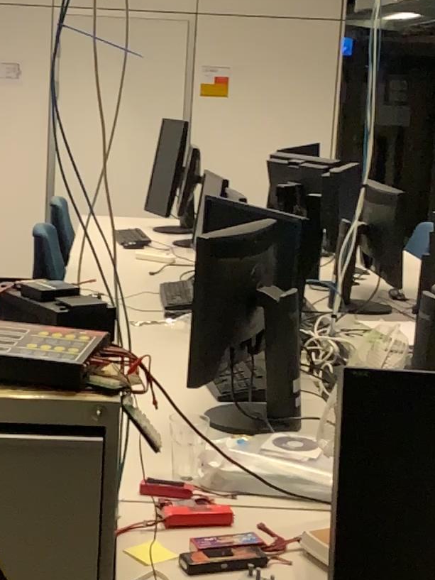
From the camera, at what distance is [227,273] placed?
274 cm

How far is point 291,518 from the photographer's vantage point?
220 centimetres

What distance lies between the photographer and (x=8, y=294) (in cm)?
201

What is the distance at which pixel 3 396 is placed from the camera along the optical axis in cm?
162

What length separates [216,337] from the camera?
9.04 feet

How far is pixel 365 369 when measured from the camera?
1.84m
